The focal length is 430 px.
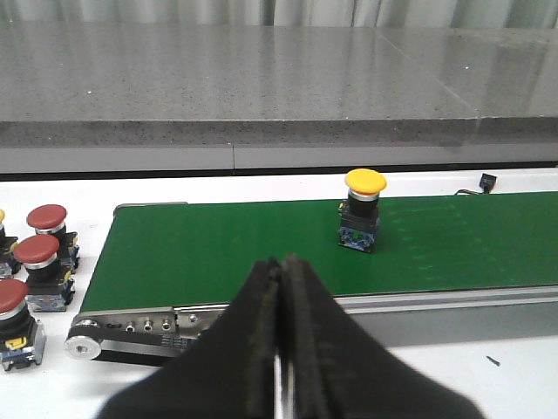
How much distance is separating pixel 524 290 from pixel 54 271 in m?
0.440

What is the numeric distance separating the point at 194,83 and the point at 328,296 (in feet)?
2.289

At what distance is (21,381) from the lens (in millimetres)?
370

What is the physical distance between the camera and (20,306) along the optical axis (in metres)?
0.356

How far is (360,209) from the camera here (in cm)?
40.3

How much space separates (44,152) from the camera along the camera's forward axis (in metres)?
0.621

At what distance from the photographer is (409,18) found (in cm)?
121.4

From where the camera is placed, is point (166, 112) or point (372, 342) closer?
point (372, 342)

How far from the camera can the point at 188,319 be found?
0.357m

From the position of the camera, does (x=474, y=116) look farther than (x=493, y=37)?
No

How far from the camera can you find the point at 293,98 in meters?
0.698

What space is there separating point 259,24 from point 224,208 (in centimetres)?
82.3

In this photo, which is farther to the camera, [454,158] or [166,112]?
[454,158]

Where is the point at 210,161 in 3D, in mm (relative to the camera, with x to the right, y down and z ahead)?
(-107, -45, 659)

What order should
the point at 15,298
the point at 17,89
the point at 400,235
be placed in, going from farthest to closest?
the point at 17,89 > the point at 400,235 > the point at 15,298

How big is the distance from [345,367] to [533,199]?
20.69 inches

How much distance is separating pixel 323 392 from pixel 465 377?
0.383 meters

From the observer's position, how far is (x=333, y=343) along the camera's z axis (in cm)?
7.4

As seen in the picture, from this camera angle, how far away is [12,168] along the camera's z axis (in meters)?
0.633

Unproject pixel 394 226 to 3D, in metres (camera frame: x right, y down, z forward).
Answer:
(0.122, 0.039, 0.455)

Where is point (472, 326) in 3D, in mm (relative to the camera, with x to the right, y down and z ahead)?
(193, 136, 432)

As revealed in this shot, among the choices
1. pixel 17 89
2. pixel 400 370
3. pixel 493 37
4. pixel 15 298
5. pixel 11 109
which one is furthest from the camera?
pixel 493 37

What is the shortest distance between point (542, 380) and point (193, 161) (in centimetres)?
50.5
